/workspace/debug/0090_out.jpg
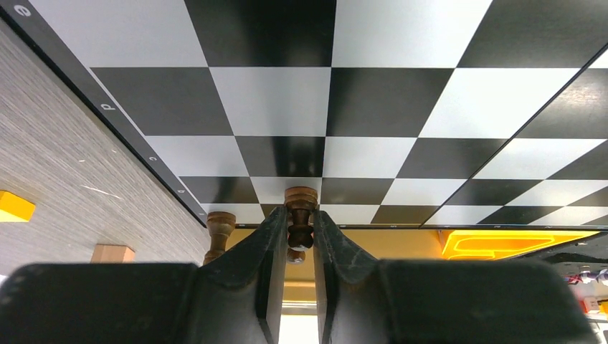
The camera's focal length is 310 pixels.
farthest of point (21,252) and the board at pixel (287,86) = point (21,252)
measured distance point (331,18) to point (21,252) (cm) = 46
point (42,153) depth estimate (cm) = 15
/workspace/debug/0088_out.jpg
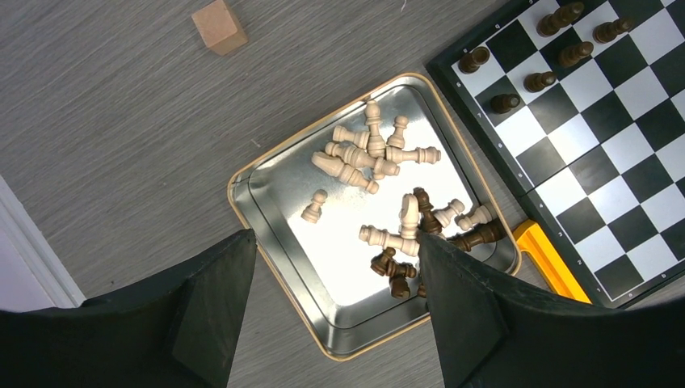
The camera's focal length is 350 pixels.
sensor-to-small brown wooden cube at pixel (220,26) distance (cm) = 29
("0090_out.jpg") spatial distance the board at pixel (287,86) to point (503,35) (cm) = 5
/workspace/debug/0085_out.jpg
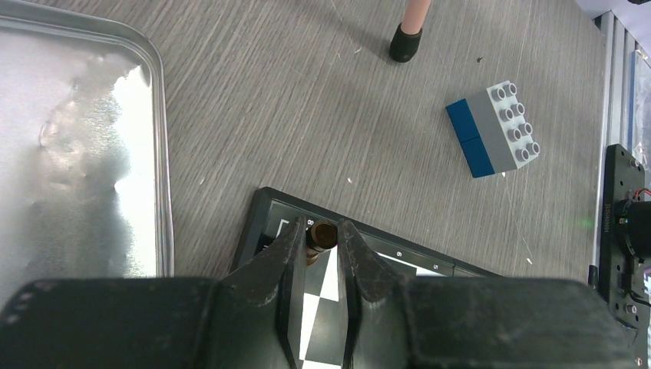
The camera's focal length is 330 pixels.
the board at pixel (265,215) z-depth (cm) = 17
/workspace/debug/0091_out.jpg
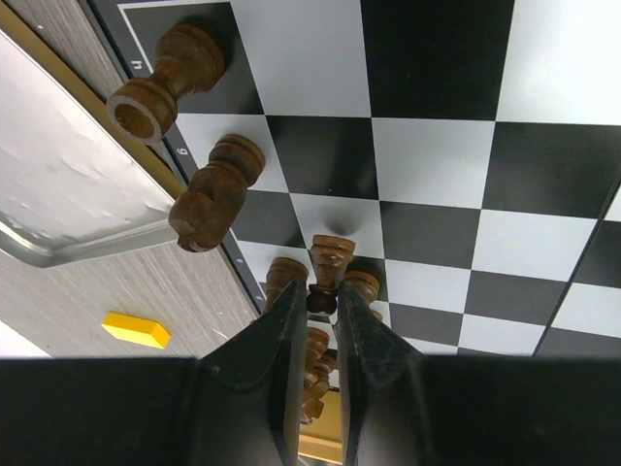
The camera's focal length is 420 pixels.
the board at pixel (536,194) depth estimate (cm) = 12
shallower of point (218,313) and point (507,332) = point (507,332)
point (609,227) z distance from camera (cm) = 12
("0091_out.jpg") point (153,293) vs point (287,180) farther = point (153,293)
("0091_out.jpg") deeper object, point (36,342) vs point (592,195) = point (36,342)
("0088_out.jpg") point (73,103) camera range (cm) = 34
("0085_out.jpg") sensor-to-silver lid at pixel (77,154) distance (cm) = 15
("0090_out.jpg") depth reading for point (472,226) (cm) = 19
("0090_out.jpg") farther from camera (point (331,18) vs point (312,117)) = point (312,117)
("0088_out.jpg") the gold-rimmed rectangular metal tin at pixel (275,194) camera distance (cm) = 33
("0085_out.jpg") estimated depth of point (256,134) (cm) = 19
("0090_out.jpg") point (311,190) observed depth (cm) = 15
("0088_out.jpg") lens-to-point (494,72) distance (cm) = 29
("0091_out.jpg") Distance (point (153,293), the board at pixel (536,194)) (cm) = 26
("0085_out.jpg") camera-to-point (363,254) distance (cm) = 10
